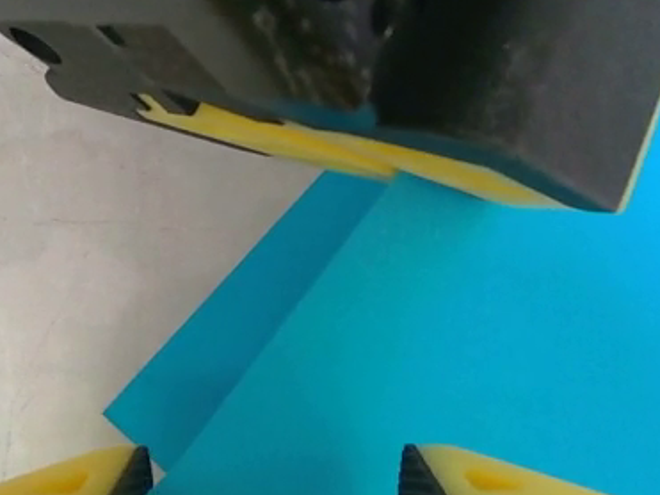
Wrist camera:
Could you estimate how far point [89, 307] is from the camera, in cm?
Somewhere near 12.0 centimetres.
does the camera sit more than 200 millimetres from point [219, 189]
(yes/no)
No.
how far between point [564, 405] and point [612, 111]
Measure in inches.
The distance is about 3.2 inches.
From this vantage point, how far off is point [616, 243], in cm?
Looks like 14.2 centimetres.
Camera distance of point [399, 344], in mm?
Approximately 129 millimetres.
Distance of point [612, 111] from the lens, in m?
Point [612, 111] sits about 0.067 metres away.
